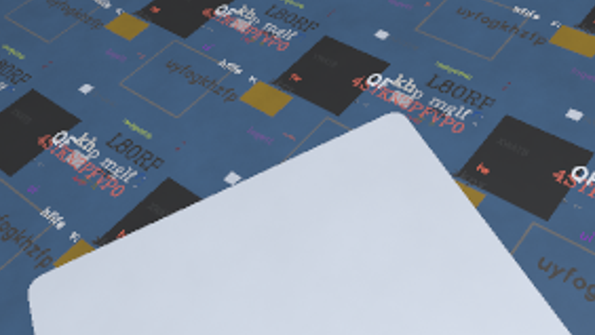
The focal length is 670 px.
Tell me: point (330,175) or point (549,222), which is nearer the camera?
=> point (549,222)
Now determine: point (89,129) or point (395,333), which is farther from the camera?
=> point (89,129)
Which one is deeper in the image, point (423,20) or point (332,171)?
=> point (423,20)
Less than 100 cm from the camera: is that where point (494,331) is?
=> yes
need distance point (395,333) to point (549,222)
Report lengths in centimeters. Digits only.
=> 13.8
